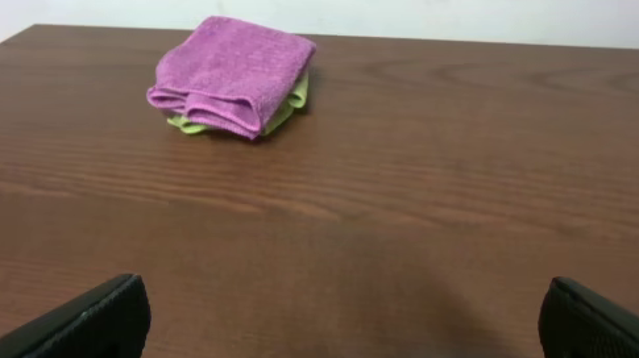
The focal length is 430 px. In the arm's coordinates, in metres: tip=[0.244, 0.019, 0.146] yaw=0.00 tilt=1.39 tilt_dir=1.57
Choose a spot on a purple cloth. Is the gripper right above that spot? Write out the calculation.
Purple cloth: pixel (227, 74)
Where the gripper would land: below the image
Offset right in the image ~ -0.104 m
Offset up in the image ~ 0.303 m
Image right, in the arm's axes = (cos(yaw), sin(yaw)) = (cos(0.00), sin(0.00)) = (1.000, 0.000)
Image up, in the arm's axes = (-sin(yaw), cos(yaw)) = (0.000, 1.000)
Move = offset right * image right + offset up * image up = -0.104 * (1.000, 0.000) + 0.303 * (0.000, 1.000) = (-0.104, 0.303) m
Target = tip + move = (0.244, 0.019) + (-0.104, 0.303) = (0.140, 0.322) m
Length of the move = sqrt((-0.104)**2 + 0.303**2) = 0.320 m
Lined up (within 0.02 m)? 0.320 >= 0.02, so no
